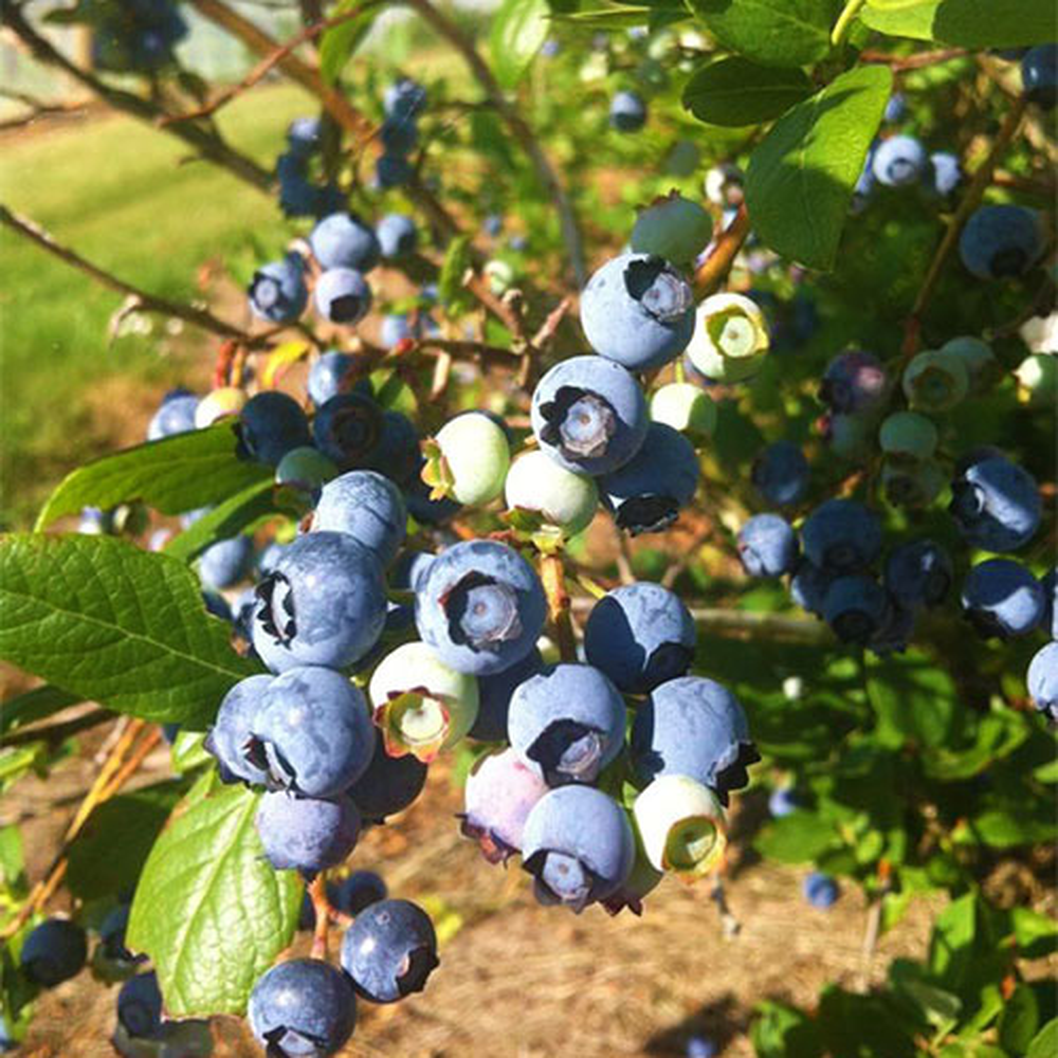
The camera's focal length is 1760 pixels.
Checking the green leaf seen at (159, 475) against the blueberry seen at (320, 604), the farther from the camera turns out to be the green leaf.
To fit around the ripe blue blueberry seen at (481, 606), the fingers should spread 1.4 cm.
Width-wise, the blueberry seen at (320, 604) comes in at 1.6 cm.
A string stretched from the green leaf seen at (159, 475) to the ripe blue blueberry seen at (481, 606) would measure 8.2 cm.
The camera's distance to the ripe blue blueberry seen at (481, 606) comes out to 18.5 cm.
